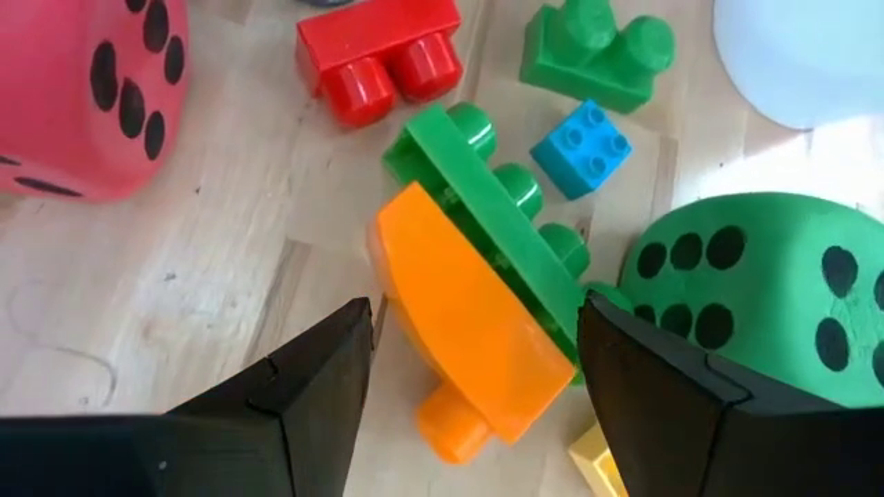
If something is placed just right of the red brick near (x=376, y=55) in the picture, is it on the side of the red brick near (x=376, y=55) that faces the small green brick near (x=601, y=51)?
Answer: Yes
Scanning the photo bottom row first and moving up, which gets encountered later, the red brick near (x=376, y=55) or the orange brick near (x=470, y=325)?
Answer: The red brick
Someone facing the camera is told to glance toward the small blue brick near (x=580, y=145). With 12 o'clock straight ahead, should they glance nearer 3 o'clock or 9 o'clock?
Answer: 9 o'clock
